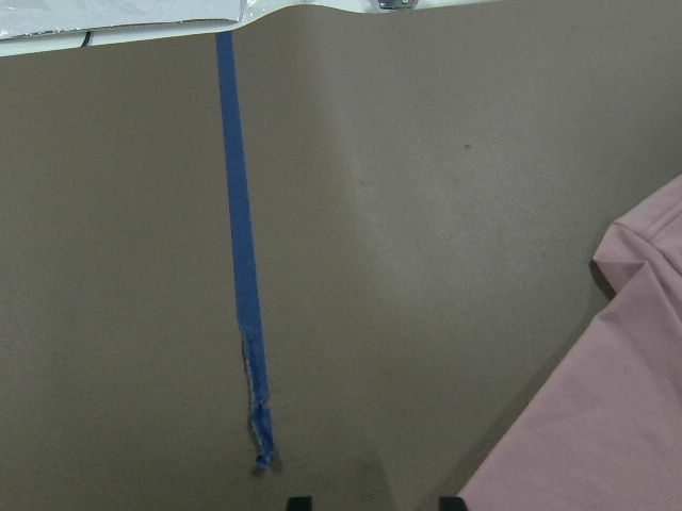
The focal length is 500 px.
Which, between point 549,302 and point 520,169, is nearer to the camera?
point 549,302

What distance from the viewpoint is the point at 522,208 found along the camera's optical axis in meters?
0.243

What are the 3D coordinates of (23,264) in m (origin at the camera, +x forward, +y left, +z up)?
(0.228, 0.146, -0.003)

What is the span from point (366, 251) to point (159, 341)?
9.8 cm

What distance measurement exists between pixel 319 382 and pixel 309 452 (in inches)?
1.06

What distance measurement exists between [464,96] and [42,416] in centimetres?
25.7

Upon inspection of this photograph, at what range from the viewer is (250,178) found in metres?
0.251

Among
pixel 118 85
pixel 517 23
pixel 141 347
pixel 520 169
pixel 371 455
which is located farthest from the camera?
pixel 517 23

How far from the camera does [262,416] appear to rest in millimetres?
194

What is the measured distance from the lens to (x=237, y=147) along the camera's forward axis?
261 millimetres

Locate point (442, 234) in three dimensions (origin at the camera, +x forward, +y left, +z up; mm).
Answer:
(235, -48, 11)

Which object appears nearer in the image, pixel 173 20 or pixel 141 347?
pixel 141 347

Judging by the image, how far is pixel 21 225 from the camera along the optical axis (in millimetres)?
238

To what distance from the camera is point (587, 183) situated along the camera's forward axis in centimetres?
25.0

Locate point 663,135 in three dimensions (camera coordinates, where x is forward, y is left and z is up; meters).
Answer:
(0.266, -0.173, 0.066)

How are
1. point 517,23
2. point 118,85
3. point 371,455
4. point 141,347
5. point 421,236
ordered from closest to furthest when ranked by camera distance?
point 371,455 → point 141,347 → point 421,236 → point 118,85 → point 517,23

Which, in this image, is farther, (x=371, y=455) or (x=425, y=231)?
(x=425, y=231)

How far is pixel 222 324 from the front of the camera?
21.3 cm

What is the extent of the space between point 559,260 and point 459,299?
5.3 cm

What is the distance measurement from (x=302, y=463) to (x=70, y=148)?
201 mm

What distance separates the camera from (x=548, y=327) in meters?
0.212

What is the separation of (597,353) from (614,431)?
3.1 centimetres

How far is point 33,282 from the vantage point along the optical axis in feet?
0.732
